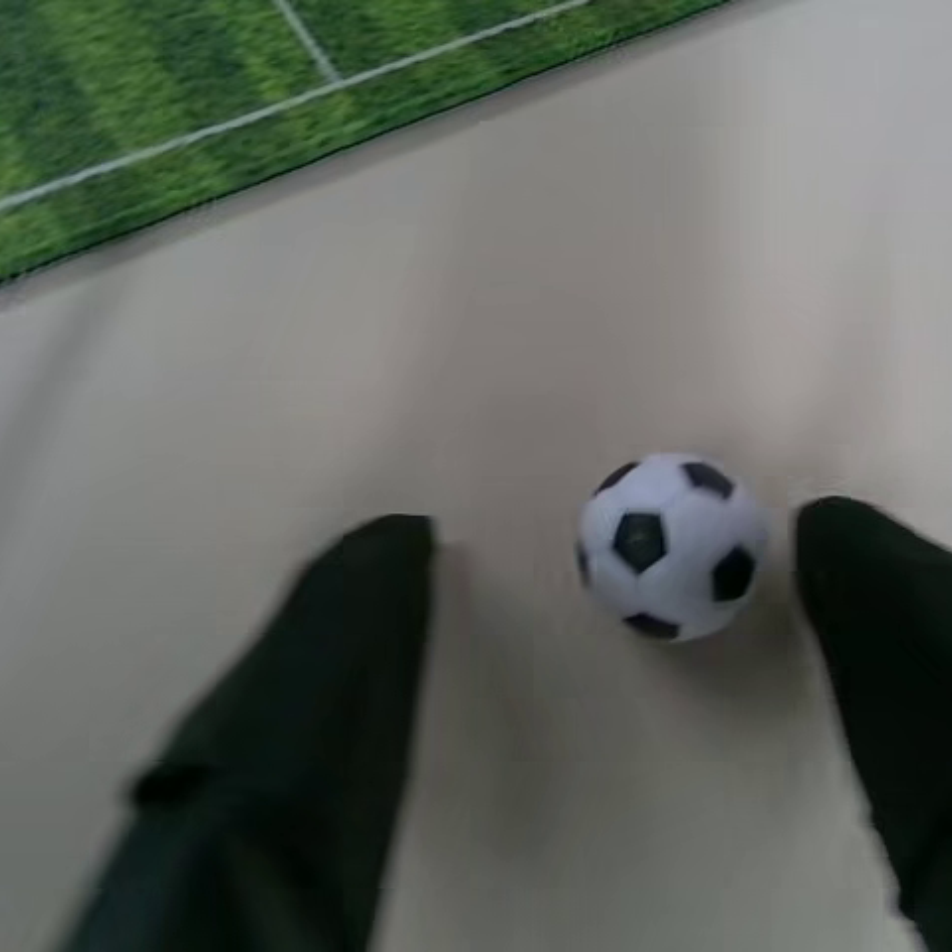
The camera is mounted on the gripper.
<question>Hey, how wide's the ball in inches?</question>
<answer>1</answer>
